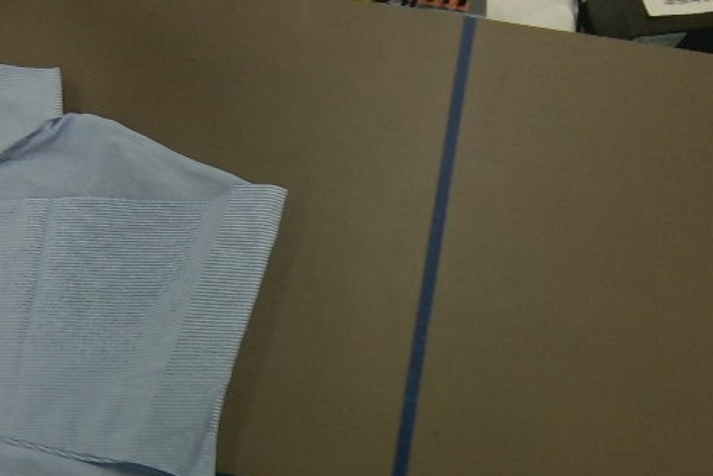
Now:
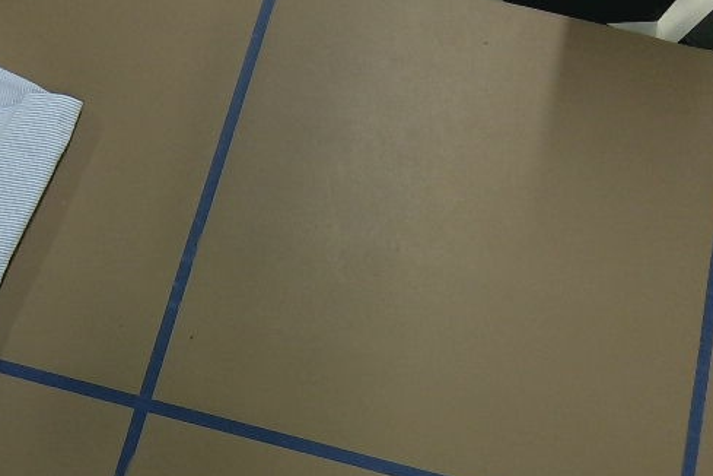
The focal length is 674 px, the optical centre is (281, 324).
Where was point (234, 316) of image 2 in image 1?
[477, 409]
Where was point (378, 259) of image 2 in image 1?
[620, 336]
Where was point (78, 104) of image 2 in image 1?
[283, 193]
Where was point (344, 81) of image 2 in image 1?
[553, 148]
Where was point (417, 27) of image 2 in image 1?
[619, 87]
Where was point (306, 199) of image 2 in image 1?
[534, 277]
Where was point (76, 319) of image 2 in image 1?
[309, 425]
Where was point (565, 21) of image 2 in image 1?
out of view
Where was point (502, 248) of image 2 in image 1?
out of view
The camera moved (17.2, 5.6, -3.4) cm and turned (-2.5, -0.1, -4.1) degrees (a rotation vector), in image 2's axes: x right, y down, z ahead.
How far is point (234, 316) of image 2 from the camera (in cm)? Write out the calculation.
In image 1: (477, 409)
Lens distortion: small
Corrected for the turn = (477, 409) rotated by (2.5, 0.1, 4.1) degrees = (472, 393)
Disparity in x = 472 − 234 = 238 px
Pixels from centre = 472 − 281 = 191 px
Depth = (focal length × move right − pixels from centre × move ahead) ÷ disparity = (674 × 17.2 − 191 × (-3.4)) ÷ 238 = (11592.8 − (-649.4)) ÷ 238 = 12242.2 ÷ 238 = 51.4 cm
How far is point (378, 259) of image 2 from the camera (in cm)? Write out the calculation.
In image 1: (620, 336)
Lens distortion: small
Corrected for the turn = (620, 336) rotated by (2.5, 0.1, 4.1) degrees = (621, 331)
Disparity in x = 621 − 378 = 243 px
Pixels from centre = 621 − 281 = 340 px
Depth = (focal length × move right − pixels from centre × move ahead) ÷ disparity = (674 × 17.2 − 340 × (-3.4)) ÷ 243 = (11592.8 − (-1156)) ÷ 243 = 12748.8 ÷ 243 = 52.5 cm
